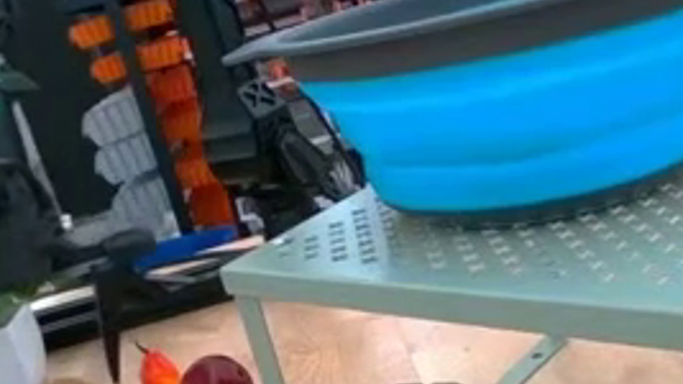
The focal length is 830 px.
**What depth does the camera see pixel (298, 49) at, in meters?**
Around 0.292 m.

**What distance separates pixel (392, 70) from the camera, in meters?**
Around 0.270 m.

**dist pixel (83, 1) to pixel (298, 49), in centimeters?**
Around 261.3 cm.

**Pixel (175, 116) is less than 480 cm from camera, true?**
Yes.

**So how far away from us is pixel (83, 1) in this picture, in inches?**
Around 106.8 in.

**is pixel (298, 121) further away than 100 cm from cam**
No.

